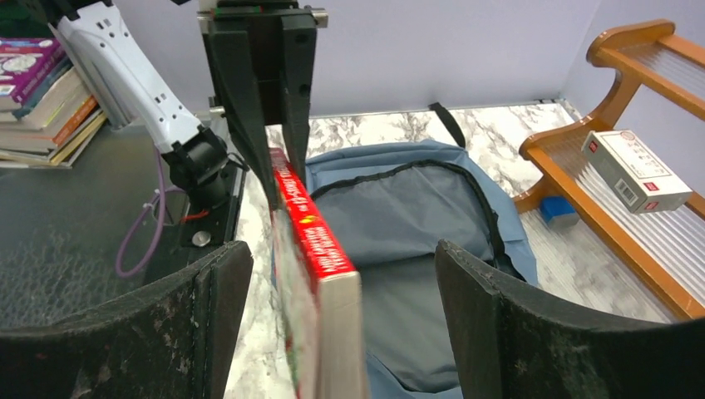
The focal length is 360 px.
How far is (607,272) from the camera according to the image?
0.539 m

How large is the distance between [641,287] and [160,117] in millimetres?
732

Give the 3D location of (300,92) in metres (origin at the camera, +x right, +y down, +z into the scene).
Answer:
(-0.036, -0.073, 0.241)

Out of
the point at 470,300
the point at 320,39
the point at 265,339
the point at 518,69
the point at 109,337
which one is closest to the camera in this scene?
the point at 109,337

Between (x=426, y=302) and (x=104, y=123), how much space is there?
79.1 cm

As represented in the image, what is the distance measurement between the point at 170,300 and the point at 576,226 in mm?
655

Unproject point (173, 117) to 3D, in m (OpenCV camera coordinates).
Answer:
(-0.260, -0.121, 0.515)

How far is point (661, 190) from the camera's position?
0.394 meters

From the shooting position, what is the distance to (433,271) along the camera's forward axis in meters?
0.515

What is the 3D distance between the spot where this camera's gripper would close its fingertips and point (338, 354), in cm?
4.5

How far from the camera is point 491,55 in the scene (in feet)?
2.601

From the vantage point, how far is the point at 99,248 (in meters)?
0.588

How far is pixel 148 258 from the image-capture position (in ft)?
1.871

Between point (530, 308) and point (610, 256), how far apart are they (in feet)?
1.987

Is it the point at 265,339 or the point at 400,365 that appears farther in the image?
the point at 265,339

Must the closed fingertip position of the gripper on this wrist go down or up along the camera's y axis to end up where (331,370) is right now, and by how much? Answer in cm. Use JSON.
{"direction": "down", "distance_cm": 5.3}

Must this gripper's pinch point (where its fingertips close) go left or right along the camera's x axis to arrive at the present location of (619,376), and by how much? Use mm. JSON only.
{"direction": "right", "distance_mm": 42}

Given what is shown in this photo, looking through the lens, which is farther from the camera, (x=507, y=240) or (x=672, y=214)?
(x=507, y=240)

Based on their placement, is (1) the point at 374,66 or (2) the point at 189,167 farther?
(1) the point at 374,66

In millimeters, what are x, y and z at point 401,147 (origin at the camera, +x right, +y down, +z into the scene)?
(78, -89, 595)

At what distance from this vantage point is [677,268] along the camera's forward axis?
37.7 cm

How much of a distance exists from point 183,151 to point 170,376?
49.6 cm

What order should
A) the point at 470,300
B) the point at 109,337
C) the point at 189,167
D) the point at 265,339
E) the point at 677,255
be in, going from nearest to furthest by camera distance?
the point at 109,337
the point at 470,300
the point at 677,255
the point at 265,339
the point at 189,167

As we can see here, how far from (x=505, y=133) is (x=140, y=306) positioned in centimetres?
79.3

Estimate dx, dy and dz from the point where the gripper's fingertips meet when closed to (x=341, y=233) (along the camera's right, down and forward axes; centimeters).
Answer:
(-1.3, 2.5, 34.1)

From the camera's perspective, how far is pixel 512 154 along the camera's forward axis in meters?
0.719

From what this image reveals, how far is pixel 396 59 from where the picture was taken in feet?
2.556
